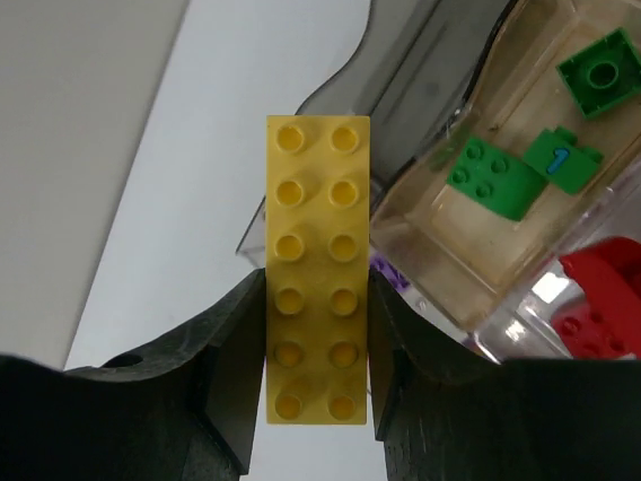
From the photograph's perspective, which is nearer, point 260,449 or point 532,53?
point 532,53

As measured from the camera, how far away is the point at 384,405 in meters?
0.093

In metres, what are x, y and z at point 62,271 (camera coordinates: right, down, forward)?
(-0.313, 0.037, 0.545)

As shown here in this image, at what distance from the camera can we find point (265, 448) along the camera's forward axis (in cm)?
41.9

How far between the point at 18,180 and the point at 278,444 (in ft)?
1.142

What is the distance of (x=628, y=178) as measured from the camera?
188 mm

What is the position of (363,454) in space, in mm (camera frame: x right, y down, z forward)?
(34, 168, 351)

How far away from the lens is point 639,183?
22.2 cm

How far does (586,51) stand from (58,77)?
402mm

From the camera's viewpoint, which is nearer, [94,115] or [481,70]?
[481,70]

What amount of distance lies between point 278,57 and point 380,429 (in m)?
0.328

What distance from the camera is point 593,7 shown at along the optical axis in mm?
203

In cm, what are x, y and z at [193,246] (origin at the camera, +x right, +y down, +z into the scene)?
(-12.8, 0.6, 45.3)

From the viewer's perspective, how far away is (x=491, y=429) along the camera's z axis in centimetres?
4.0

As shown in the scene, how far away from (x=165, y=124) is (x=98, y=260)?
220mm

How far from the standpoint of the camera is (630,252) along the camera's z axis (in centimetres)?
19.8

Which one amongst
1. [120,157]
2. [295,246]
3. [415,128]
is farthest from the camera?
[120,157]

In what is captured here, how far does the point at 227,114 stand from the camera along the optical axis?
0.403m

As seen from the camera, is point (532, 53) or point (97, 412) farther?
point (532, 53)

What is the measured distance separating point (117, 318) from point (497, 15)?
52.4cm

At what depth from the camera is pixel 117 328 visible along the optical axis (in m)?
0.562

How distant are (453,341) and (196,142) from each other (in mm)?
394

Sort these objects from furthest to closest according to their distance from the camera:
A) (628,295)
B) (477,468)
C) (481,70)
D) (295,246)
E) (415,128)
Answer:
1. (415,128)
2. (481,70)
3. (628,295)
4. (295,246)
5. (477,468)
